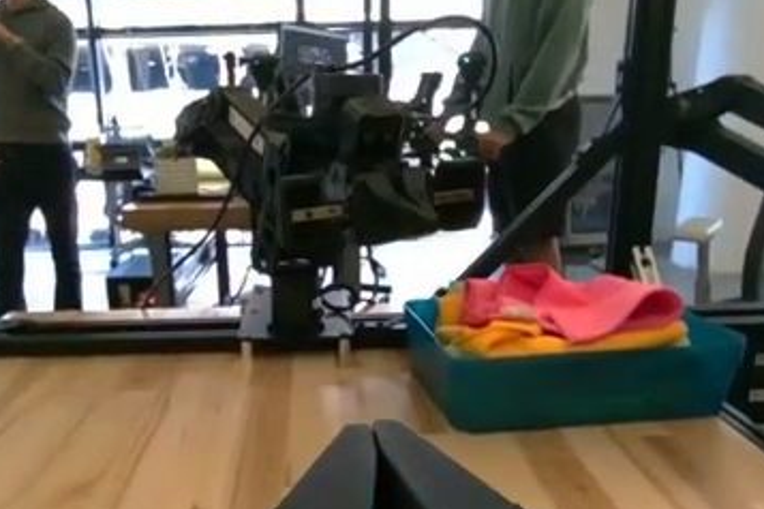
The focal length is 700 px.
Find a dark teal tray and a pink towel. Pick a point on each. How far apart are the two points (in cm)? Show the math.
Dark teal tray: pixel (604, 388), depth ≈ 56.4 cm
Pink towel: pixel (589, 311), depth ≈ 59.6 cm
Offset in the image plane ≈ 6.4 cm
Depth offset = 59.6 − 56.4 = 3.2 cm
Total distance = √(offset in the image plane² + depth offset²) = √(6.4² + 3.2²) = 7.2 cm
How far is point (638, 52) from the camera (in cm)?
74.5
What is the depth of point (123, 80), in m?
3.969
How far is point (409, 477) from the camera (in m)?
0.084
